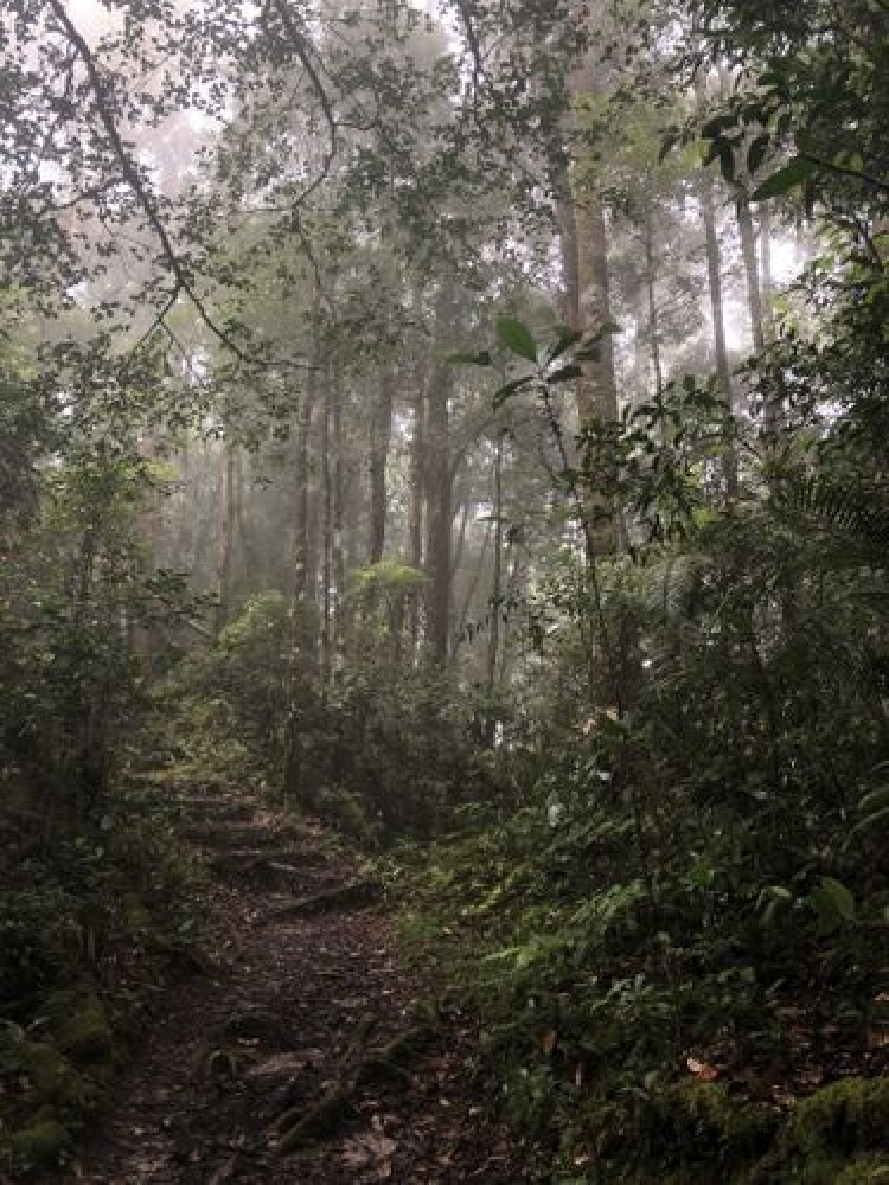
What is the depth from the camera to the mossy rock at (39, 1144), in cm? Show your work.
Opposite edges: (0, 1148), (69, 1148)
Actual span parallel to the image plane ≈ 29.1 cm
Apparent span = 69 − 0 = 69 px
Focal length ≈ 1000 px
Depth = focal length × actual span ÷ apparent span = 1000 × 29.1 ÷ 69 = 421.7 cm
